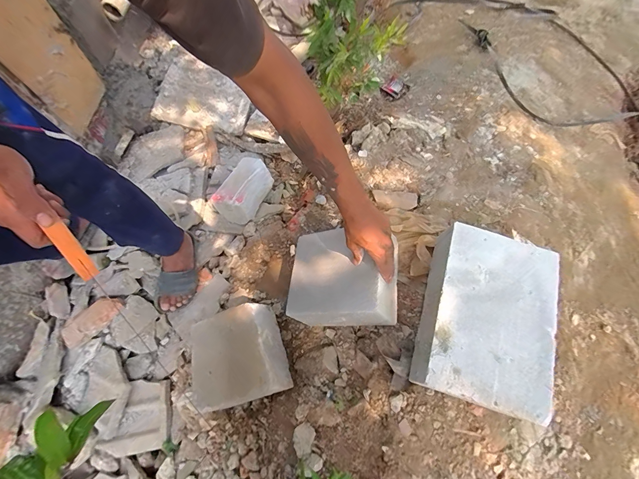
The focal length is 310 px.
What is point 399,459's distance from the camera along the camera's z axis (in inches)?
21.61

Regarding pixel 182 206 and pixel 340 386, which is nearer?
pixel 340 386

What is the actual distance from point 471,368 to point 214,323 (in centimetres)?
54.9

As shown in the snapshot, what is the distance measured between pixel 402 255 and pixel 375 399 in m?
0.303

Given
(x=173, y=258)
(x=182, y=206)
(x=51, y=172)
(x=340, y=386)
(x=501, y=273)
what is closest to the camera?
(x=51, y=172)

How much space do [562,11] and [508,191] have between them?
841 mm

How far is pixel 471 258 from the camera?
0.568 meters

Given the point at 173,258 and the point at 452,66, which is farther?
the point at 452,66

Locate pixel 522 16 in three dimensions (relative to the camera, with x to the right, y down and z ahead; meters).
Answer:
(0.739, -0.813, 1.116)

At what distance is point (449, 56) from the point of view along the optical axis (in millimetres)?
1101

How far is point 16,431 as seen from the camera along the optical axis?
0.829 m

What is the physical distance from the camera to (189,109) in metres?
1.141

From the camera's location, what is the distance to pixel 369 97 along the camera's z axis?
3.466ft

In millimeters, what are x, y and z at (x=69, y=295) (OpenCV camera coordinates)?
(-781, 174, 955)

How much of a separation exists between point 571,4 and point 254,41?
140.5 cm

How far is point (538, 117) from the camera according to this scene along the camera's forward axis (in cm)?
93.3

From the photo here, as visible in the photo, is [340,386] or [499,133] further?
[499,133]

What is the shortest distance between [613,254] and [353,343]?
73.3 centimetres

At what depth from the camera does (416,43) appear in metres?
1.185

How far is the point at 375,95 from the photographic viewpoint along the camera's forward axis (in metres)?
1.065

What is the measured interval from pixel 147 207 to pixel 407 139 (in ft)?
2.342

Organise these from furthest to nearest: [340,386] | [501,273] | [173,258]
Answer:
[173,258] → [340,386] → [501,273]

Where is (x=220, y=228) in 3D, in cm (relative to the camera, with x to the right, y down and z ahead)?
(-31.9, -3.6, 98.5)
